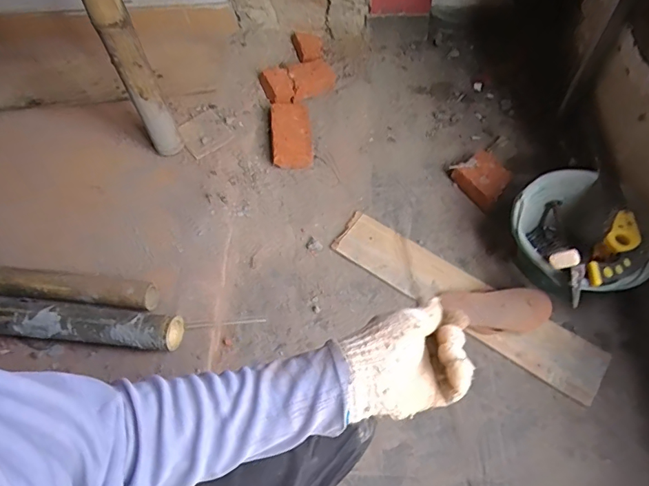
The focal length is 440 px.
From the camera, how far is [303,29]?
4.683 feet

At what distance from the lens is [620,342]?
0.89 m

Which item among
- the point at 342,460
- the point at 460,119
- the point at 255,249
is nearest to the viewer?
the point at 342,460

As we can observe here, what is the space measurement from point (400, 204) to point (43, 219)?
3.465 ft

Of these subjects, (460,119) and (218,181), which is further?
(460,119)

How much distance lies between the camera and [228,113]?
1244 mm

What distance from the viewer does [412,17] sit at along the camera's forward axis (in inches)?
53.42

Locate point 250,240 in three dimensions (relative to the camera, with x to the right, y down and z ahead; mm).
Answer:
(-179, -6, 1075)

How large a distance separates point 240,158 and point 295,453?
0.87m

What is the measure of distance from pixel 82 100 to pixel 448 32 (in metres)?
1.15

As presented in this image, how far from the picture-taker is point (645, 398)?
858 millimetres

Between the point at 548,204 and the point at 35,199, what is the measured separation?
4.515ft

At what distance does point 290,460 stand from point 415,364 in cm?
17.4

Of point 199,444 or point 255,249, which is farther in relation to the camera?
point 255,249

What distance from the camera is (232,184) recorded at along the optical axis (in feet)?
3.72

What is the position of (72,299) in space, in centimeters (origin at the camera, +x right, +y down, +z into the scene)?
(-52.5, 11.7, 92.6)

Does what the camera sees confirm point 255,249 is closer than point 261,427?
No

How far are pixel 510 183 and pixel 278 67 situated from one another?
736 mm

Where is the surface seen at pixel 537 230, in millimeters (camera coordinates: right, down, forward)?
(491, -28, 1026)

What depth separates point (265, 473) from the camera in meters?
0.44

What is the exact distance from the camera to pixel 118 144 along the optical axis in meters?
1.27

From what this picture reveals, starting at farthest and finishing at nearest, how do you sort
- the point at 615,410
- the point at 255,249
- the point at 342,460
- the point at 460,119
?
the point at 460,119 → the point at 255,249 → the point at 615,410 → the point at 342,460

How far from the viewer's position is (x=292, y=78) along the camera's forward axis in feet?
4.30
